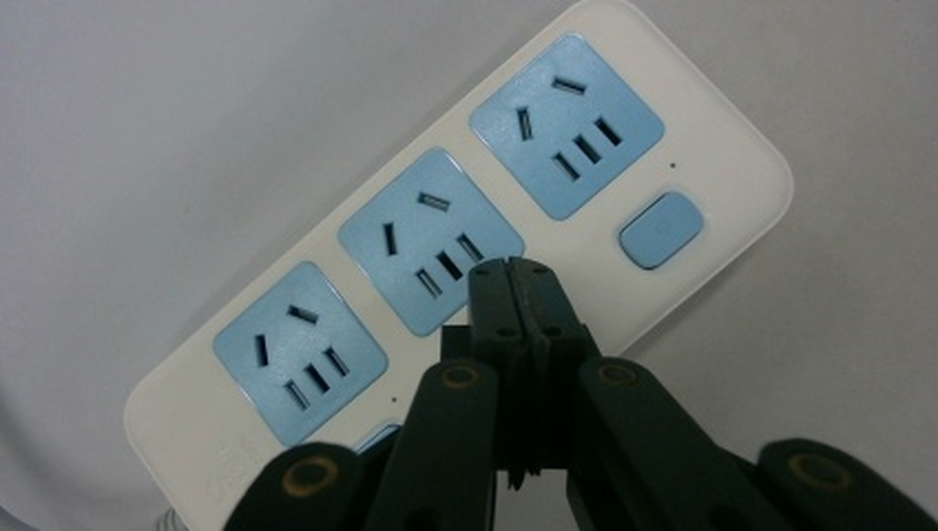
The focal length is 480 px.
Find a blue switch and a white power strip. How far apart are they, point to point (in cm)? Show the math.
Blue switch: pixel (660, 228), depth ≈ 10.8 cm
White power strip: pixel (465, 233), depth ≈ 11.4 cm
Gap across the image ≈ 4.4 cm
Depth gap = 11.4 - 10.8 = 0.6 cm
Total distance = √(gap across the image² + depth gap²) = √(4.4² + 0.6²) = 4.4 cm
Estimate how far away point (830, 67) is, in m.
0.138
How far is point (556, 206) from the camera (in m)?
0.112
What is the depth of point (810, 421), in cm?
13.0
